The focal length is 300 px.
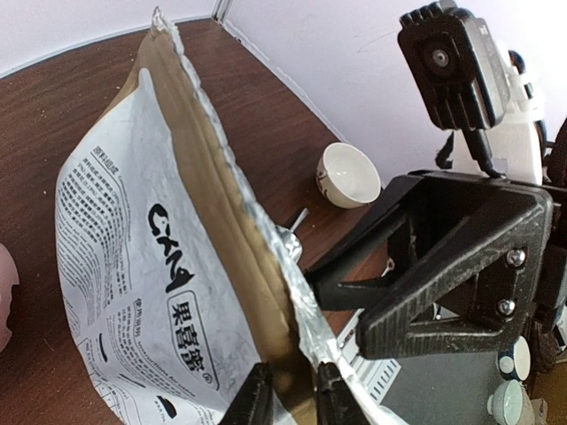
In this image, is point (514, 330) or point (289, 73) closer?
point (514, 330)

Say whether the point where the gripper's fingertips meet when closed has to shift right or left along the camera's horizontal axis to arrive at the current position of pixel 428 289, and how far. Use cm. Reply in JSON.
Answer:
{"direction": "right", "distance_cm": 4.0}

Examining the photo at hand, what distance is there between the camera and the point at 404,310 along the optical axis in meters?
0.080

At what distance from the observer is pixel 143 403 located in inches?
6.19

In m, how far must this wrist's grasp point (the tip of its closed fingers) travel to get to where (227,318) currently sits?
0.033

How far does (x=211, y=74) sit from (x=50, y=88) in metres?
0.311

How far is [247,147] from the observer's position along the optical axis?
48.7cm

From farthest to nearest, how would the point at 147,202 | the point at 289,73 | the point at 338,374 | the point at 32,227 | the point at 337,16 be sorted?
1. the point at 289,73
2. the point at 337,16
3. the point at 32,227
4. the point at 147,202
5. the point at 338,374

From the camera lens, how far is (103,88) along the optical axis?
406 millimetres

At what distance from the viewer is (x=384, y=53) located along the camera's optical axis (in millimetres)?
508

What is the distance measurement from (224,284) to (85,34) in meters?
0.644

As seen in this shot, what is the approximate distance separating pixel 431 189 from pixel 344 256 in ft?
0.190

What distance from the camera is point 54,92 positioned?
0.359 meters

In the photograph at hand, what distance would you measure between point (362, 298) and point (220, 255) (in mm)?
65

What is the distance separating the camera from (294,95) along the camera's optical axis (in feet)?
2.000

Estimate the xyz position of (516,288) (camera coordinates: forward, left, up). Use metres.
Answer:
(0.088, -0.085, -0.025)

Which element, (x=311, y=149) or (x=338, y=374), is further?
(x=311, y=149)

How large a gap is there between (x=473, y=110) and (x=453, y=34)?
0.102ft

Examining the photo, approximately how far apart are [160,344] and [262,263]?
0.249 feet

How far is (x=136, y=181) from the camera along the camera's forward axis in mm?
143

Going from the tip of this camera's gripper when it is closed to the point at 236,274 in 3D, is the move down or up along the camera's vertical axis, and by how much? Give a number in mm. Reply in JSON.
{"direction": "up", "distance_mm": 35}

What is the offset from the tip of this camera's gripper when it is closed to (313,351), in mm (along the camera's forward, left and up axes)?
(-4, -6, 11)

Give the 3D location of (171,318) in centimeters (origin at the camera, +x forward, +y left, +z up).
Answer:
(12.2, 5.4, -4.4)

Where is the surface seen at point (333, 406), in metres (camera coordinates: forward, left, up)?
(0.066, -0.011, -0.048)

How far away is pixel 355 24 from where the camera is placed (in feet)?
1.658

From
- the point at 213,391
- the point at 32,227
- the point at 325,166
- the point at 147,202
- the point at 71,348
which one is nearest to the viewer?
the point at 213,391
